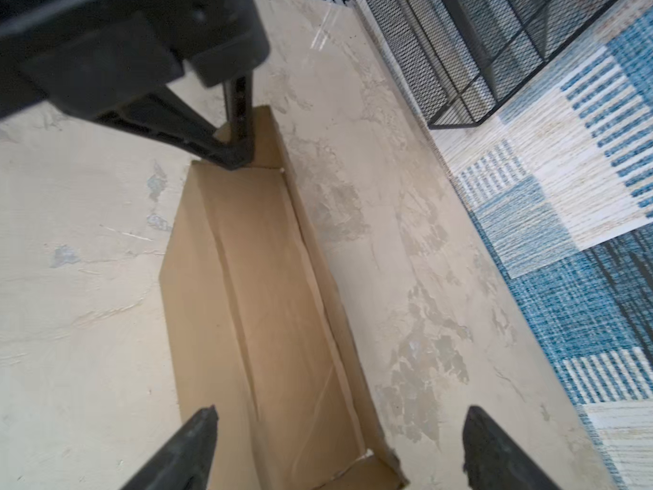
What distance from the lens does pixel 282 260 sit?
16.2 centimetres

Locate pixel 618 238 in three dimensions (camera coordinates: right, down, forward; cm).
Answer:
(40.4, -0.9, 42.7)

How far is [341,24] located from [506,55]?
0.299 metres

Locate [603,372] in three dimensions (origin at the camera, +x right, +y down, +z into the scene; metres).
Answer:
(0.422, 0.181, 0.470)

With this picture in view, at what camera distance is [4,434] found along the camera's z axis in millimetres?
203

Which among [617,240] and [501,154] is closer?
[617,240]

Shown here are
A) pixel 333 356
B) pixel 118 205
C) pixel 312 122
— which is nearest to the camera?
pixel 333 356

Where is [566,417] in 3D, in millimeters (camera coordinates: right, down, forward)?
(354, 238, 457)

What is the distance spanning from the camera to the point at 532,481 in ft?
0.212

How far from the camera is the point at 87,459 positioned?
215mm

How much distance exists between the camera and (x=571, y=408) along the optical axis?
0.470m

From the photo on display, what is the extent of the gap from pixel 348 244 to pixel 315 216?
2.03 inches

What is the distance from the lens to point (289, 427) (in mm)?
135

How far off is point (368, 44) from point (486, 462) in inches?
26.60

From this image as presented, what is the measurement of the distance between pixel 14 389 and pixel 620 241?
64.8cm

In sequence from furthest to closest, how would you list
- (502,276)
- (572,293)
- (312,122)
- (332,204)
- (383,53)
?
(383,53) > (502,276) > (572,293) > (312,122) > (332,204)

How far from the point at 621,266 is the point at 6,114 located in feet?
1.979

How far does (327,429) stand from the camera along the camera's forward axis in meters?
0.141

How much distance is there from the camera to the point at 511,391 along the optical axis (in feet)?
1.395

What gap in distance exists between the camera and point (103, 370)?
0.777 ft

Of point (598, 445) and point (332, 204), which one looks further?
point (598, 445)

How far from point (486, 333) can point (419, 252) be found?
145mm
